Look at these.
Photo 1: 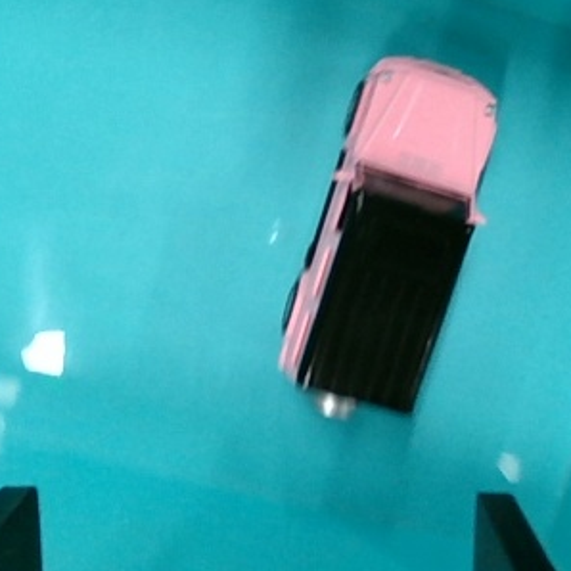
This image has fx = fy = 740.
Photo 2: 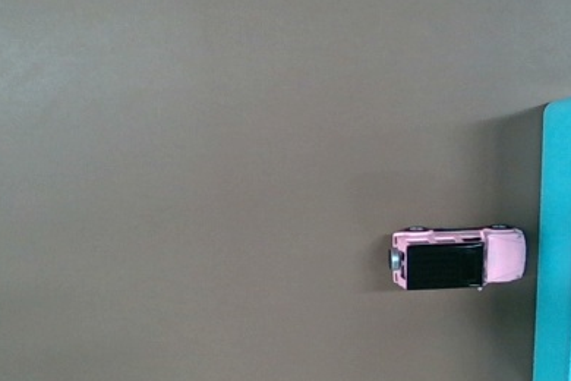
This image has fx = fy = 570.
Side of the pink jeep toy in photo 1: right.
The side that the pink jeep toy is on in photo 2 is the right.
